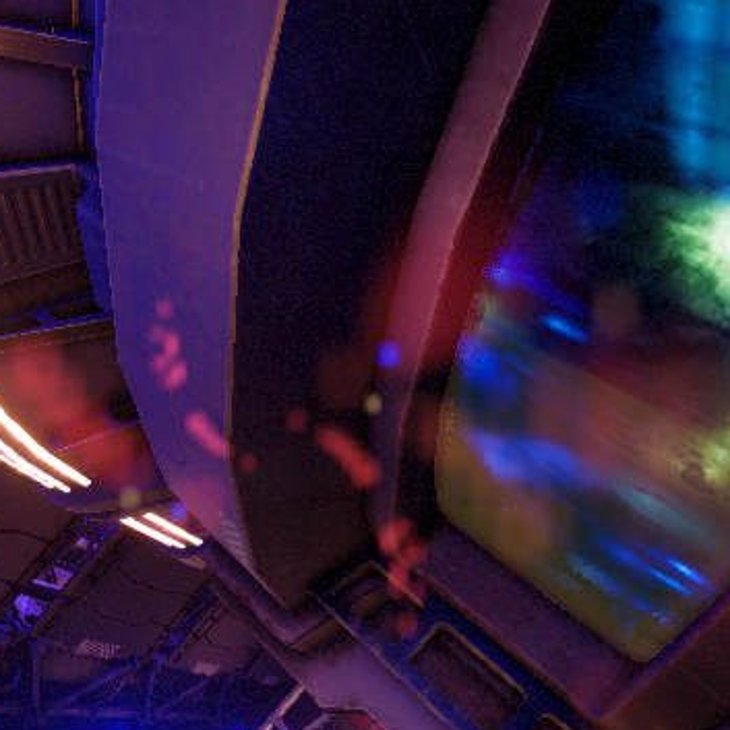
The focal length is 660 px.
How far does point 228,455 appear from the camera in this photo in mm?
2144

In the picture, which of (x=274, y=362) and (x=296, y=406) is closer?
(x=274, y=362)

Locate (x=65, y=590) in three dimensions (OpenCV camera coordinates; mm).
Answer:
(-5209, 3913, 10458)

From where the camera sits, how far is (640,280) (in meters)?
1.85

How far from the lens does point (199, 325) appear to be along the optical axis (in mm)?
1960

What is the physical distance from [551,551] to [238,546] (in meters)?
1.23

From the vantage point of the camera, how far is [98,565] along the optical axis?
10.8 meters

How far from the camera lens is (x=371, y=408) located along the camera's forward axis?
239 centimetres

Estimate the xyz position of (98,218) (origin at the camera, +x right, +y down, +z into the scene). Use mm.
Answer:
(-977, -523, 2360)

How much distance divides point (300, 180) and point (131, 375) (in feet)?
3.69

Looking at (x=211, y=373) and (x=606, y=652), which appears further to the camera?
(x=606, y=652)

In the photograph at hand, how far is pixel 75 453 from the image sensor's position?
3.81 meters

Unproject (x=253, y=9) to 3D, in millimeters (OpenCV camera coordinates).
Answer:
(-258, -763, 1526)

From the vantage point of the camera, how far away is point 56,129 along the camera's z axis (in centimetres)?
265

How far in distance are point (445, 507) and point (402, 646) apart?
0.67 meters

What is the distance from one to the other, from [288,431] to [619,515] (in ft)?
3.51

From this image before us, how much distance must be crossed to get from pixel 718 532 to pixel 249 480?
1418 millimetres

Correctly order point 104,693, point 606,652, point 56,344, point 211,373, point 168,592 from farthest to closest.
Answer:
1. point 104,693
2. point 168,592
3. point 56,344
4. point 606,652
5. point 211,373

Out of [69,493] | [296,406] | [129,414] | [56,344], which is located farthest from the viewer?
[69,493]

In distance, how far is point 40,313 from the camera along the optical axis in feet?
9.89

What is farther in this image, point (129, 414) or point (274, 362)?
point (129, 414)

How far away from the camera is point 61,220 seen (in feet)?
9.11

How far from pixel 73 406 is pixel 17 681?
11.8m
